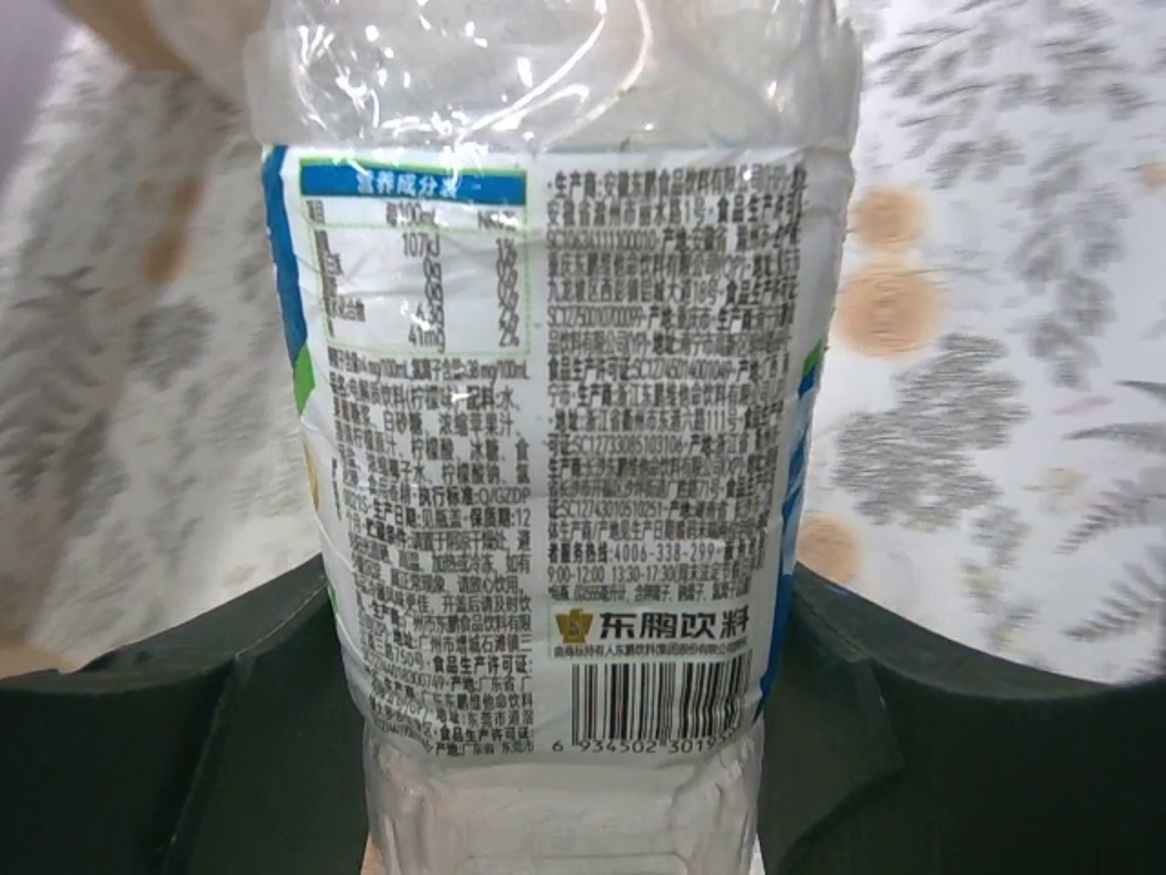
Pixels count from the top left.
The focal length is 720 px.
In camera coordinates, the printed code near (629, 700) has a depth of 8.2 cm.
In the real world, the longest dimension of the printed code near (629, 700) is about 2.1 cm.
